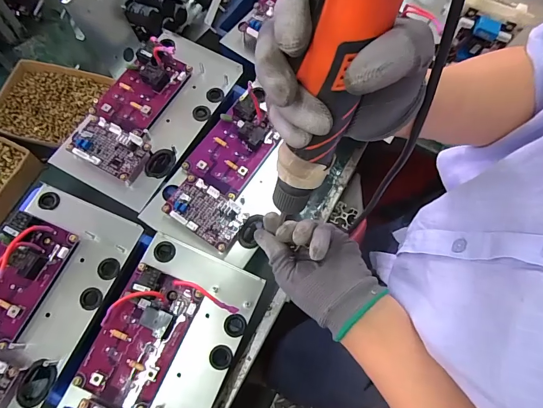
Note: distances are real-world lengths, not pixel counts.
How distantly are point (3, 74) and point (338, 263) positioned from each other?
27.36 inches

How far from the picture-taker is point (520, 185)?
25.3 centimetres

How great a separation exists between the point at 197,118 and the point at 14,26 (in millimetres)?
431

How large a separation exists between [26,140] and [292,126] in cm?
51.5

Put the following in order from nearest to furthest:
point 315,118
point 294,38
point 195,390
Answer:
point 294,38, point 315,118, point 195,390

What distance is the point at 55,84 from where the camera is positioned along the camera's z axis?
0.588 metres

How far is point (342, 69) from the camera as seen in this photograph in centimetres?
18.9

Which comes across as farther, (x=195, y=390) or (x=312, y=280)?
(x=195, y=390)

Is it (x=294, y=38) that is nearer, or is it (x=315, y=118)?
(x=294, y=38)

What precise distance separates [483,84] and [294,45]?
19.9 centimetres

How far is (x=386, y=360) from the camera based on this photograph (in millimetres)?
291

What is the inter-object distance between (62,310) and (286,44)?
15.68 inches

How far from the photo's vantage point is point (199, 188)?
438 millimetres

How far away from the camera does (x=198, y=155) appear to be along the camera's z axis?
467 mm

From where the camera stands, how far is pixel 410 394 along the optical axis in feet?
0.932

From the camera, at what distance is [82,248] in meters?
0.425

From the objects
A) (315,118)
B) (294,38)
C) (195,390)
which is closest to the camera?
(294,38)

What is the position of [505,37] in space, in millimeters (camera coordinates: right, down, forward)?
(409, -290, 609)

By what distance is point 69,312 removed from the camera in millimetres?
408

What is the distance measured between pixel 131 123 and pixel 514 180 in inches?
17.45

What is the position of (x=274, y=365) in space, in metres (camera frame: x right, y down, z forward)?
(0.011, 0.504, 1.092)

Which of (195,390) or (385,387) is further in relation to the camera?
(195,390)

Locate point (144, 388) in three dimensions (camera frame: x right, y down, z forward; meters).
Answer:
(-0.134, 0.195, 0.368)
